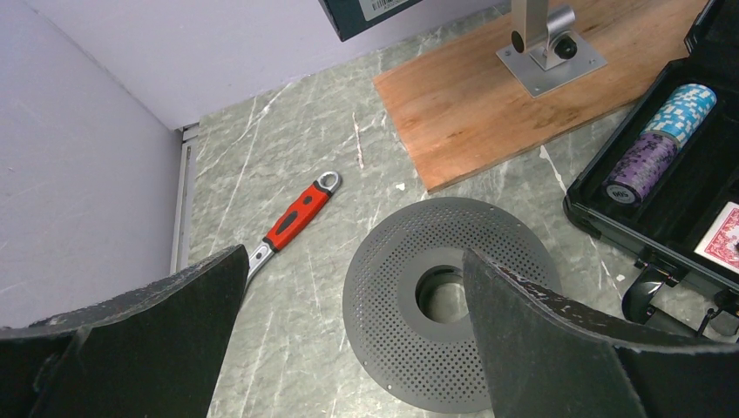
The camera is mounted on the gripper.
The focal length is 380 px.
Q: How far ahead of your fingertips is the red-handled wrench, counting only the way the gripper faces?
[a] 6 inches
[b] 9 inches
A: b
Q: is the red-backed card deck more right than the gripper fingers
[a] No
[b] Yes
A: b
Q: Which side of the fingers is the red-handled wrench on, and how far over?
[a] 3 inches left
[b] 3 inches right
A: a
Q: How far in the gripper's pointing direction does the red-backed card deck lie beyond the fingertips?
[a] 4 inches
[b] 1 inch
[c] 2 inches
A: a
